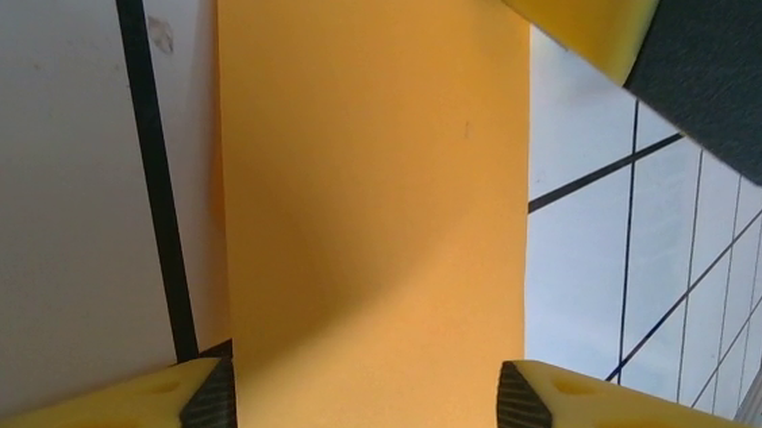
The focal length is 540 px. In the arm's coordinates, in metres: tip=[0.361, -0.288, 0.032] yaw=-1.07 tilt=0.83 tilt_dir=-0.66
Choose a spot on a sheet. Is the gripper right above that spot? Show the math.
Sheet: pixel (376, 132)
Going straight down, the gripper lands at: (294, 346)
Offset right in the image ≈ 0.022 m
Offset up in the image ≈ 0.043 m
Image right, in the arm's axes = (cos(yaw), sin(yaw)) = (cos(-1.07), sin(-1.07)) = (0.480, -0.877)
Image up, in the arm's axes = (-sin(yaw), cos(yaw)) = (0.877, 0.480)
Move = offset right × image right + offset up × image up = 0.022 × (0.480, -0.877) + 0.043 × (0.877, 0.480) = (0.048, 0.001) m
Goal = tip + move = (0.361, -0.288) + (0.048, 0.001) = (0.409, -0.287) m
Distance to move = √(0.048² + 0.001²) = 0.048 m
Lined up (within 0.02 m)? 0.048 ≥ 0.02, so no
